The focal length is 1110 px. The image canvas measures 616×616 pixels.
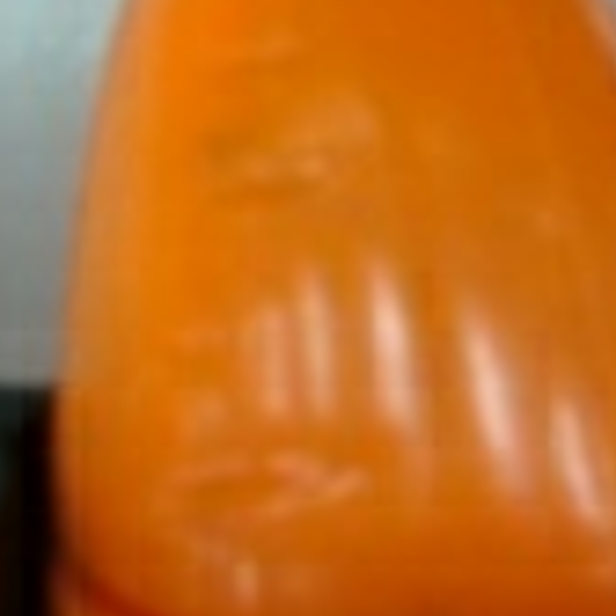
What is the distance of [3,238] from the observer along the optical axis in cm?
11.5

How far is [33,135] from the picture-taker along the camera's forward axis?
0.373ft

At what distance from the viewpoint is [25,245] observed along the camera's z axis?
0.379 feet

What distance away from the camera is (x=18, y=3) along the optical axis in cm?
11.2

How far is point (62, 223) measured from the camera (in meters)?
0.115

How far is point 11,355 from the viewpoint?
0.384ft

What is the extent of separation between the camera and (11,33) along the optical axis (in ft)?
0.368

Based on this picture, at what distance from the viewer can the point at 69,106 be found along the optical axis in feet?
0.371
